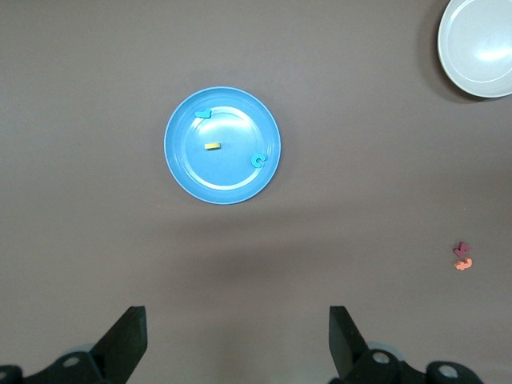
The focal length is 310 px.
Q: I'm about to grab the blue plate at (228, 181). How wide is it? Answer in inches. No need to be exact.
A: Approx. 8 inches
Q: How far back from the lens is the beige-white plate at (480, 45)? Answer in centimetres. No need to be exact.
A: Approx. 53 centimetres
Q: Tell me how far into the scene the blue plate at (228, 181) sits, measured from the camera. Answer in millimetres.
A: Approx. 549 millimetres
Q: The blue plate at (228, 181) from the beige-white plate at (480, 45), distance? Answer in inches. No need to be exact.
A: Approx. 19 inches
